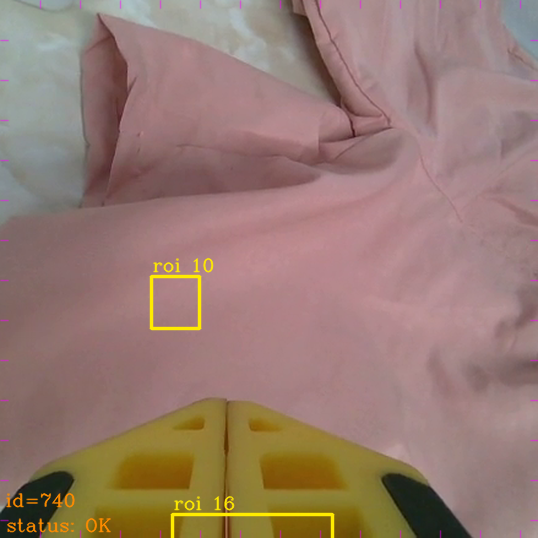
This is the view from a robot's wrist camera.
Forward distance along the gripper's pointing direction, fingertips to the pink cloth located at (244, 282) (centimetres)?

12.8

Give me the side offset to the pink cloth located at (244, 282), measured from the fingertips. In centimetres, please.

right: 0.8

